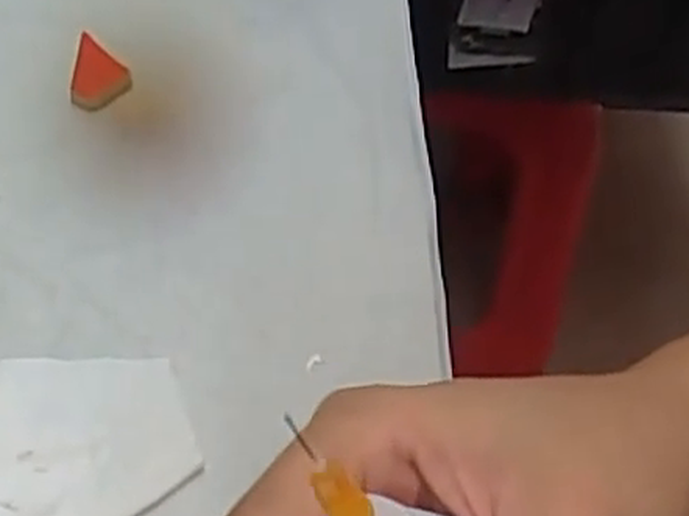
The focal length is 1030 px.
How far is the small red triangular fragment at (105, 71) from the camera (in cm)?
37.2
